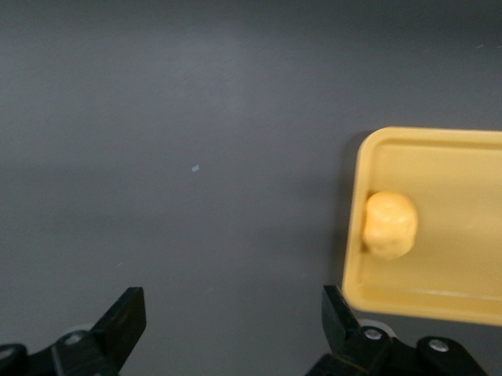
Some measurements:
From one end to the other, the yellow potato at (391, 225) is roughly 89 millimetres.
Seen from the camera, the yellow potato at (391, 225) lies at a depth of 381 millimetres.
